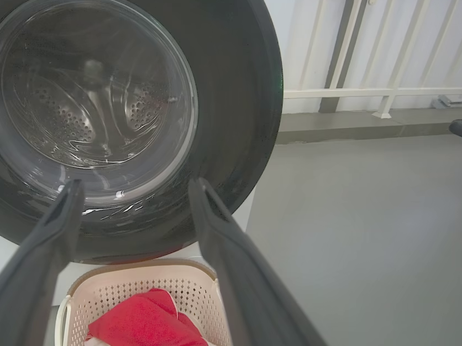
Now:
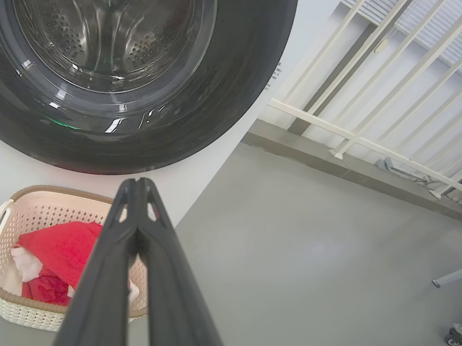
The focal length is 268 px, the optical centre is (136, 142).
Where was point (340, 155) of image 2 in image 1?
[386, 114]
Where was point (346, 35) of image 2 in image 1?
[332, 1]
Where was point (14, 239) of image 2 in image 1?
[84, 331]
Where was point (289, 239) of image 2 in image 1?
[371, 228]
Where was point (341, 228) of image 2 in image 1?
[425, 193]
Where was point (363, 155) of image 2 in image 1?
[412, 103]
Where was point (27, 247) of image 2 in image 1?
[98, 336]
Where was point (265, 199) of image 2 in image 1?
[327, 194]
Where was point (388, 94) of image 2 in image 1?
[406, 35]
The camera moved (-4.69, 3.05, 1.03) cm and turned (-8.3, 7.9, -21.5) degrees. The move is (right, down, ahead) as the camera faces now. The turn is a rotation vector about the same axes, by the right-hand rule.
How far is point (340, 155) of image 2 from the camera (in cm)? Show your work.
In image 1: (386, 114)
Lens distortion: too large to triangulate
Depth by eye ≈ 157.3 cm
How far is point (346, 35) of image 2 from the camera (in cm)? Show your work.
In image 1: (332, 1)
Lens distortion: too large to triangulate
Depth by eye ≈ 125.3 cm
